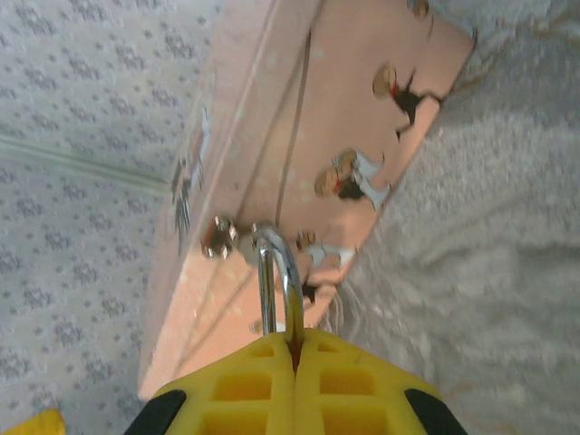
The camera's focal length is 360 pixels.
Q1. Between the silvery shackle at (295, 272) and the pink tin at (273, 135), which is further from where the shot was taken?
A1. pink tin

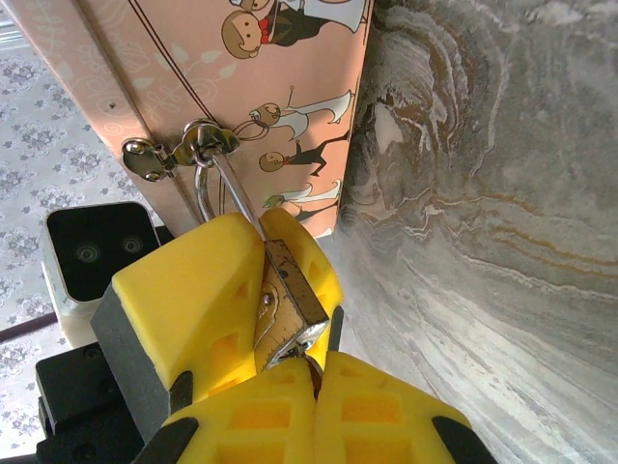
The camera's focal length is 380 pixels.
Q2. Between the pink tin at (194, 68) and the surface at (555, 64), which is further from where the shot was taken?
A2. pink tin at (194, 68)

